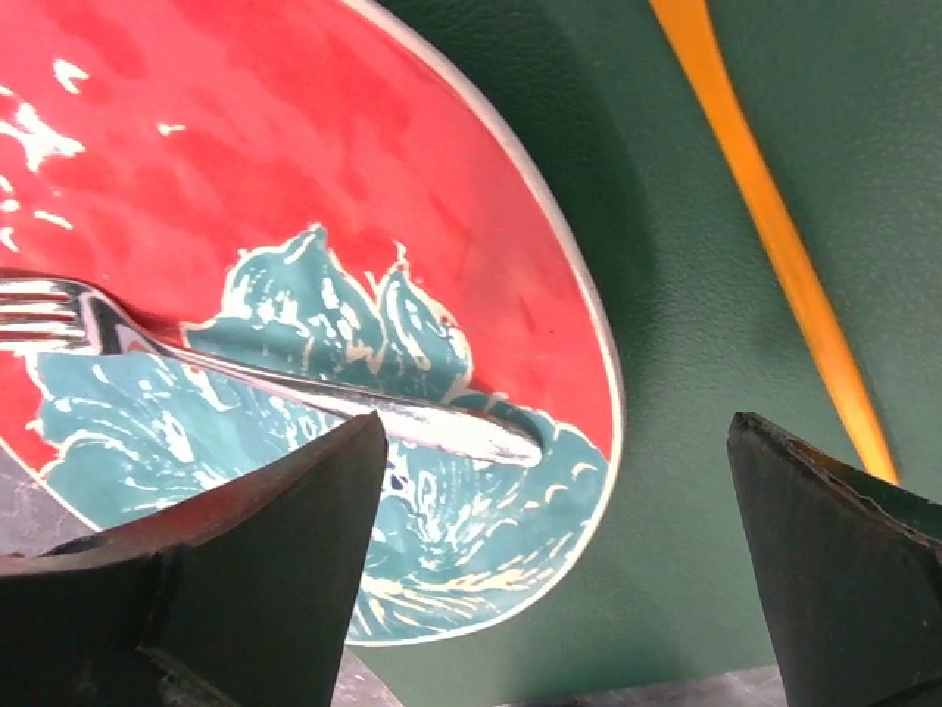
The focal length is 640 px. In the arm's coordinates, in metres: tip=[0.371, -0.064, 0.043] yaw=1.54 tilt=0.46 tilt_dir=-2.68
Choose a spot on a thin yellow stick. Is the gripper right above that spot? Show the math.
Thin yellow stick: pixel (823, 342)
Where the gripper would land: (566, 402)
Offset right in the picture ~ 0.061 m
Offset up in the picture ~ 0.015 m
Picture right, in the arm's axes = (cos(yaw), sin(yaw)) = (cos(1.54), sin(1.54)) = (0.031, 1.000)
Picture up, in the arm's axes = (-sin(yaw), cos(yaw)) = (-1.000, 0.031)
Move = offset right * picture right + offset up * picture up = 0.061 * (0.031, 1.000) + 0.015 * (-1.000, 0.031) = (-0.013, 0.061) m
New position = tip + move = (0.371, -0.064) + (-0.013, 0.061) = (0.358, -0.003) m
Length of the move = sqrt((-0.013)**2 + 0.061**2) = 0.062 m
Lined up (within 0.02 m)? 0.062 >= 0.02, so no
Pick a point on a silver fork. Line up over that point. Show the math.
Silver fork: pixel (43, 315)
Where the gripper would land: (566, 402)
Offset right in the picture ~ -0.166 m
Offset up in the picture ~ 0.005 m
Picture right, in the arm's axes = (cos(yaw), sin(yaw)) = (cos(1.54), sin(1.54)) = (0.031, 1.000)
Picture up, in the arm's axes = (-sin(yaw), cos(yaw)) = (-1.000, 0.031)
Move = offset right * picture right + offset up * picture up = -0.166 * (0.031, 1.000) + 0.005 * (-1.000, 0.031) = (-0.010, -0.166) m
New position = tip + move = (0.371, -0.064) + (-0.010, -0.166) = (0.361, -0.230) m
Length of the move = sqrt((-0.010)**2 + (-0.166)**2) = 0.166 m
Lined up to begin with (within 0.02 m)? 0.166 >= 0.02, so no
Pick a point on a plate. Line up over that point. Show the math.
Plate: pixel (233, 158)
Where the gripper would land: (566, 402)
Offset right in the picture ~ -0.087 m
Offset up in the picture ~ 0.055 m
Picture right, in the arm's axes = (cos(yaw), sin(yaw)) = (cos(1.54), sin(1.54)) = (0.031, 1.000)
Picture up, in the arm's axes = (-sin(yaw), cos(yaw)) = (-1.000, 0.031)
Move = offset right * picture right + offset up * picture up = -0.087 * (0.031, 1.000) + 0.055 * (-1.000, 0.031) = (-0.058, -0.085) m
New position = tip + move = (0.371, -0.064) + (-0.058, -0.085) = (0.313, -0.149) m
Length of the move = sqrt((-0.058)**2 + (-0.085)**2) = 0.103 m
Lined up to begin with (within 0.02 m)? 0.103 >= 0.02, so no
